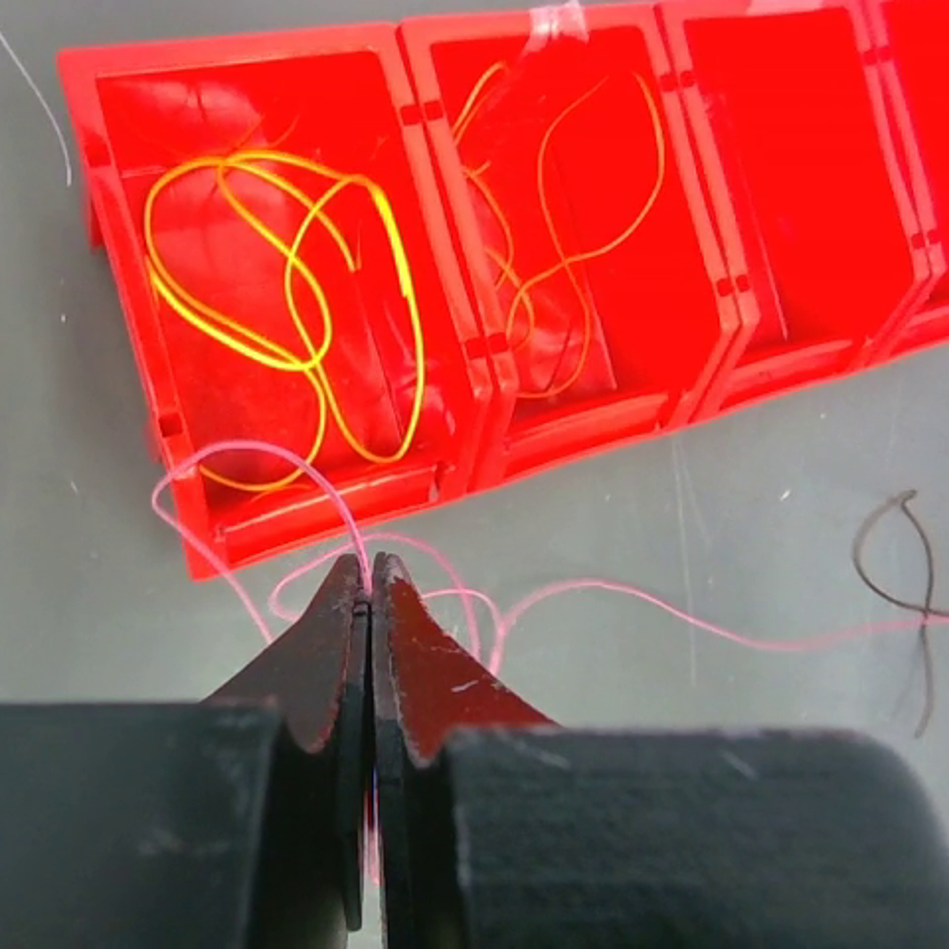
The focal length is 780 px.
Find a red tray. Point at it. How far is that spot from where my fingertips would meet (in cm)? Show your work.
Where the fingertips would meet: at (370, 575), depth ~ 14.9 cm
Red tray: at (665, 327), depth ~ 35.2 cm
Forward = object depth - fingertip depth = 35.2 - 14.9 = 20.3 cm
Right of the fingertips ~ 13.6 cm
Down from the fingertips ~ -8.7 cm
Total distance = sqrt(forward**2 + right**2 + down**2) = sqrt(20.3**2 + 13.6**2 + (-8.7)**2) = 25.9 cm
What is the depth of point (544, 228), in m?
0.39
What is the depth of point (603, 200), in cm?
36.3
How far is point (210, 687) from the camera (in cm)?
32.5
